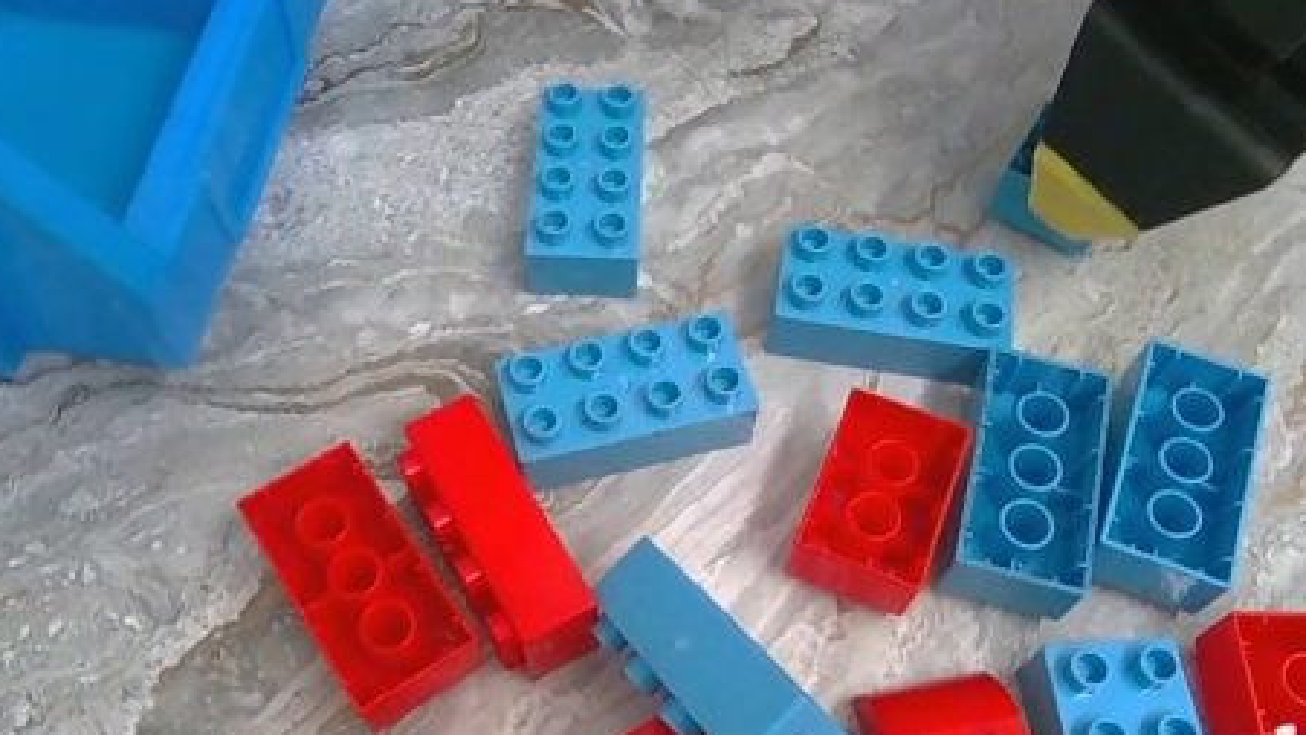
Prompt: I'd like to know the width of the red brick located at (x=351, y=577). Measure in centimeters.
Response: 3.2

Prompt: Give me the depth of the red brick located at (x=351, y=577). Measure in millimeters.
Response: 274

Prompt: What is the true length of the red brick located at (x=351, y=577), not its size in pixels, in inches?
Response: 2.6

